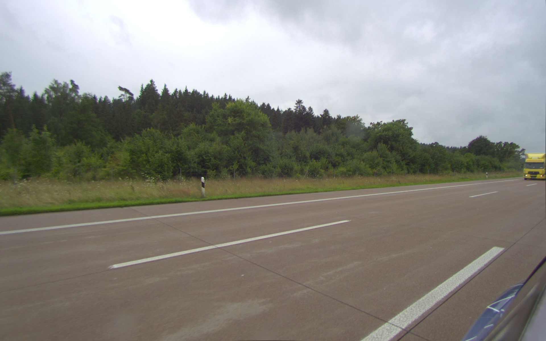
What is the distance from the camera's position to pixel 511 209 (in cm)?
1028

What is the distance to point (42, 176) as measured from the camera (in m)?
21.4

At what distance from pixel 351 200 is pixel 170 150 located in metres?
19.4

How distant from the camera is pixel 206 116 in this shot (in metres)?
41.7

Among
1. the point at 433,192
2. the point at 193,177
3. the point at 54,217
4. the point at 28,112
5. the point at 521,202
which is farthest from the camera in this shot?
the point at 28,112

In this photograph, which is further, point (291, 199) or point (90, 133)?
point (90, 133)

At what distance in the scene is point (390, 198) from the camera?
13.8 meters

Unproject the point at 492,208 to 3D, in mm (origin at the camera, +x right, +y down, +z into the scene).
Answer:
(8376, 1500, 10578)

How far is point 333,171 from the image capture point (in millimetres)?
40776

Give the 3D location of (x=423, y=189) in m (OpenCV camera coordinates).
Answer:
(10.75, 1.50, 19.68)

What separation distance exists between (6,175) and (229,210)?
809 inches

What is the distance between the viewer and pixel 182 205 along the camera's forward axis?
35.2 ft

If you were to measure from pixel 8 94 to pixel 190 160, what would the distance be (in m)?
55.2

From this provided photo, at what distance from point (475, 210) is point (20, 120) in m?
76.9

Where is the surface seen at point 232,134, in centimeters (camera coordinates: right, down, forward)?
(-454, -381, 3461)

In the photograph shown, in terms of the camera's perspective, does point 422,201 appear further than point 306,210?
Yes

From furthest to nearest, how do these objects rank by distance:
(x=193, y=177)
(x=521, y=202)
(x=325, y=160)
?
1. (x=325, y=160)
2. (x=193, y=177)
3. (x=521, y=202)

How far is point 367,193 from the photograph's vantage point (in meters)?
16.1

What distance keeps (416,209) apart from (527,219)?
9.77 feet

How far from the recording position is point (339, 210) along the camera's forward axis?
981 cm

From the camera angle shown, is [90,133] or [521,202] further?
[90,133]

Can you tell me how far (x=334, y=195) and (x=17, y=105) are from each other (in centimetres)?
7089

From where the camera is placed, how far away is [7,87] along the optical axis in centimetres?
5954
